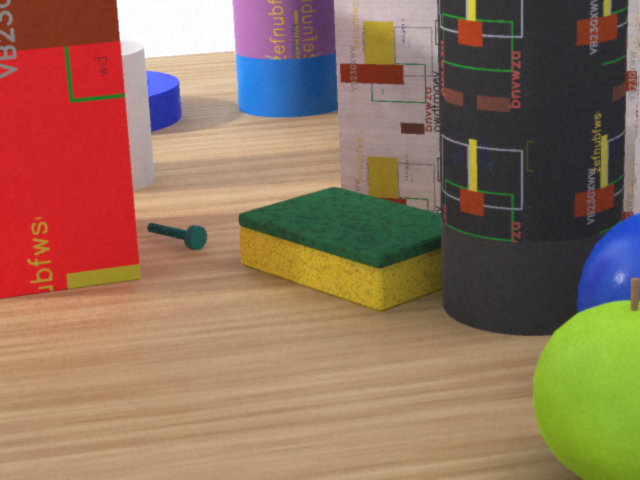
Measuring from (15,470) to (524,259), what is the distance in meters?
0.22

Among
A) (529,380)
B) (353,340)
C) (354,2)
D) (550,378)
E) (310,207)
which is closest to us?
(550,378)

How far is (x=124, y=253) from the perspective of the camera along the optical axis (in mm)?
670

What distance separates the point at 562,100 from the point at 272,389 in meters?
0.16

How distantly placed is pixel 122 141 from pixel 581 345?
0.28 m

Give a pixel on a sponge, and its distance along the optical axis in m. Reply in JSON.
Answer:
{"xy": [347, 246], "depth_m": 0.627}

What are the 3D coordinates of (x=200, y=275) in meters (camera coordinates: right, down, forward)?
(-0.056, 0.017, 0.679)

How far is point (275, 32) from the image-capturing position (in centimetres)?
96.7

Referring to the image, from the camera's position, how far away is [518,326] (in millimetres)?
590

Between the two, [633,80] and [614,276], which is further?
[633,80]

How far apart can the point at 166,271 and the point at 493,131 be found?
0.19 m

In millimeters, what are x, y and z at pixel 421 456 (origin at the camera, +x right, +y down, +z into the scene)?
(34, 73, 491)

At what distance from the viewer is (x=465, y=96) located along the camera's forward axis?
573 mm

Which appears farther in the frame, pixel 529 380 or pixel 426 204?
pixel 426 204

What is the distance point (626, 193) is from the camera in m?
0.72

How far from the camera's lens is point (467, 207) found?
1.925 ft

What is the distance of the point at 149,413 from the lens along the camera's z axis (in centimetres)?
53.3

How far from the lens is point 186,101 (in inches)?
41.22
